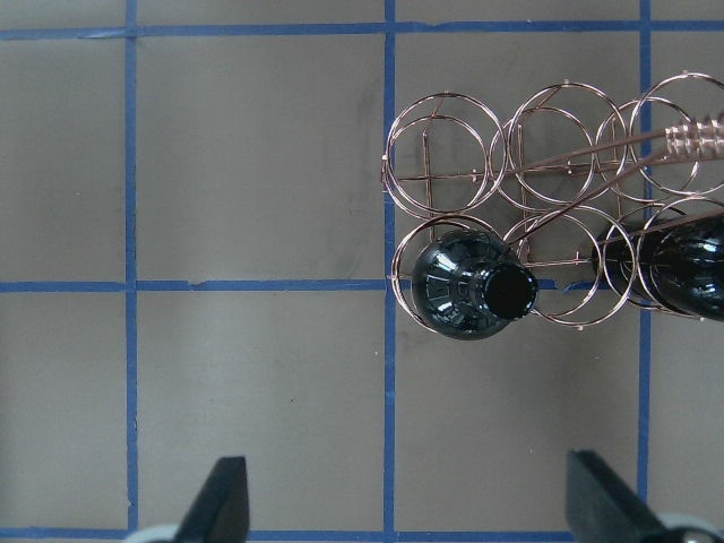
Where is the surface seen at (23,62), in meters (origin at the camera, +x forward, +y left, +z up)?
(0.489, 0.326, 0.194)

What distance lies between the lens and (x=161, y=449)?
49.6 cm

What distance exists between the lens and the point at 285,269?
0.491 metres

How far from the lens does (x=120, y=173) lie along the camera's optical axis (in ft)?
1.609

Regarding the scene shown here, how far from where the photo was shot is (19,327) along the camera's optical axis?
0.495 m

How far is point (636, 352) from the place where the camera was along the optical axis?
48.8 cm

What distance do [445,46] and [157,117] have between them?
10.86 inches

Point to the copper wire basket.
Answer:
(692,135)

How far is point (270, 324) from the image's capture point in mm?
492

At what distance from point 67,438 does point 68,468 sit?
0.097ft

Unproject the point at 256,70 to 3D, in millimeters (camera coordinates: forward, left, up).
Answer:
(487, 105, 184)

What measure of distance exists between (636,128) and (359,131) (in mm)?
259

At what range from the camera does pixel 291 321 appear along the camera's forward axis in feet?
1.613

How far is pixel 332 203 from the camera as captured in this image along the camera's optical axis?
1.604ft

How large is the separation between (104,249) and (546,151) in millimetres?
425
